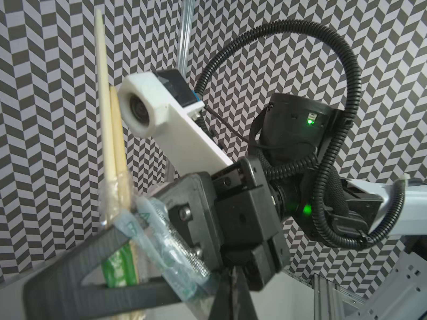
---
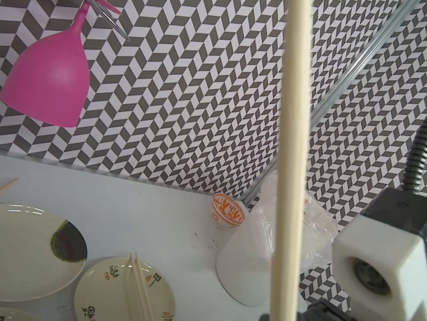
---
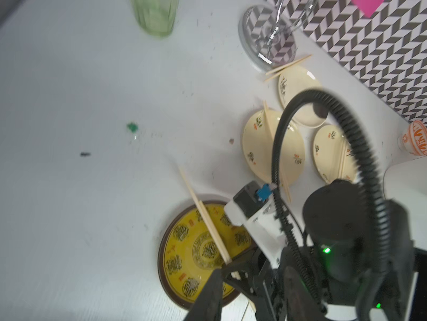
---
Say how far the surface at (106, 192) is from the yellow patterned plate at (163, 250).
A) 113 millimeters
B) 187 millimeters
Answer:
A
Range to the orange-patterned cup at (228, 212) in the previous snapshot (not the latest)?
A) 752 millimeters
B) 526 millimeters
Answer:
A
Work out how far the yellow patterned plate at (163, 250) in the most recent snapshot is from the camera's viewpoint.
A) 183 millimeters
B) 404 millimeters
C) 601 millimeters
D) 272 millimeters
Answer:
D
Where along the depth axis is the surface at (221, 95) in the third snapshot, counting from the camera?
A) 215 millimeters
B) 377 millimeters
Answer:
B
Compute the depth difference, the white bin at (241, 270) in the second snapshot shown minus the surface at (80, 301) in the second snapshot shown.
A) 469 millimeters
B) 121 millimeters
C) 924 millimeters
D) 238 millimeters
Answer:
B
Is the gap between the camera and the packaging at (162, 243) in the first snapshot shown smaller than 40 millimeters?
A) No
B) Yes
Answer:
A
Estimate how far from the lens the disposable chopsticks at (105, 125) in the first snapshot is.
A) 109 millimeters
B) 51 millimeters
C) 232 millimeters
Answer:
A
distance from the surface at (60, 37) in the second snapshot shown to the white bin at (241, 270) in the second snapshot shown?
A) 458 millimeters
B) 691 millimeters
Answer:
A
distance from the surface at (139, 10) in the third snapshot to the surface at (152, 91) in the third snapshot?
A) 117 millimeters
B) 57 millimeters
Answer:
A
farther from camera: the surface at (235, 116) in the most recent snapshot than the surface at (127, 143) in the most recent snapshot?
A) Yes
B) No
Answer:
A
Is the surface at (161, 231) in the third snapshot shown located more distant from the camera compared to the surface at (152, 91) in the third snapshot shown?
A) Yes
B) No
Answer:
B
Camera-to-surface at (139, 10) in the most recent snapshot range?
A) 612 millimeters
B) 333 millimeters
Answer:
B
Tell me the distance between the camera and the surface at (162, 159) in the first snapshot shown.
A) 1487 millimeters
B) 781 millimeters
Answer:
B
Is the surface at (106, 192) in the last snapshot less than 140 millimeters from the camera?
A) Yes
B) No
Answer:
B
